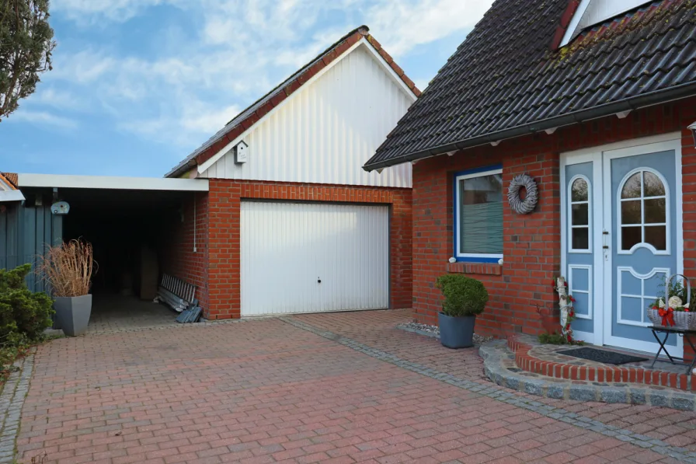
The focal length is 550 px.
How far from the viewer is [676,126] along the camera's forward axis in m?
5.49

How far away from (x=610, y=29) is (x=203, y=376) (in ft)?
21.8

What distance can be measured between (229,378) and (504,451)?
334cm

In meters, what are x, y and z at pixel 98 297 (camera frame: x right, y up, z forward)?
(-7.40, -1.93, 16.16)

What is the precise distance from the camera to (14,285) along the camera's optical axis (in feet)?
26.8

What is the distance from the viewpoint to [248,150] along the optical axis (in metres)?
10.9

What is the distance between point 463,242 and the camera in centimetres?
868

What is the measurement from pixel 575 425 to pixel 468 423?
841 millimetres

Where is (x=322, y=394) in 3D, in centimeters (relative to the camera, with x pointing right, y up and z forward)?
(-25, -161, 541)

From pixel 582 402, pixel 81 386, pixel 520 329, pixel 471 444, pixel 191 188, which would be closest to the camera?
pixel 471 444

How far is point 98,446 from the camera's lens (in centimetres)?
407

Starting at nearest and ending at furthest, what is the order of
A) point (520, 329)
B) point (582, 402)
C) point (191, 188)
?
point (582, 402)
point (520, 329)
point (191, 188)

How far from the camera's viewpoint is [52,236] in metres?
9.66

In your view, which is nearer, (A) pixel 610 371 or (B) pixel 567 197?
(A) pixel 610 371

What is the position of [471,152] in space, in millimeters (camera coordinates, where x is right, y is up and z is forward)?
(1881, 1203, 8281)

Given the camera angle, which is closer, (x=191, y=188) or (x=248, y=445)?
(x=248, y=445)

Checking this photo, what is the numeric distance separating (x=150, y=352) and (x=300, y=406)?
354 centimetres

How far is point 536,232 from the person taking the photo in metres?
7.09

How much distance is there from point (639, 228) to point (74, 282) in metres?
8.34

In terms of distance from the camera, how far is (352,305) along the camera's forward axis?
12.2m

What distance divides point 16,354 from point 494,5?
10250 mm

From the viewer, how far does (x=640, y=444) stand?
12.8 feet
